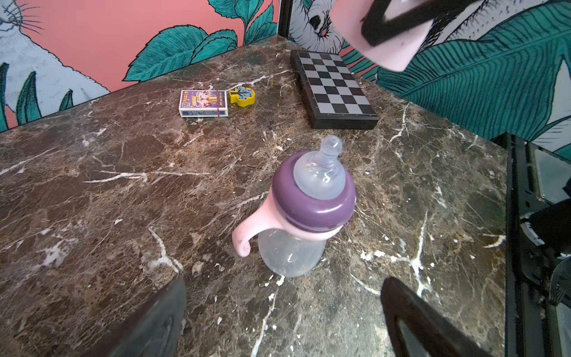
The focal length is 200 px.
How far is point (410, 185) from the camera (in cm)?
36.6
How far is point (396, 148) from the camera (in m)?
0.422
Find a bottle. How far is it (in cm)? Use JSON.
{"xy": [308, 206], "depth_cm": 13.7}
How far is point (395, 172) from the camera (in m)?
0.380
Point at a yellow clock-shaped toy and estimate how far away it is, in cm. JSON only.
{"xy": [242, 95], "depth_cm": 42.9}
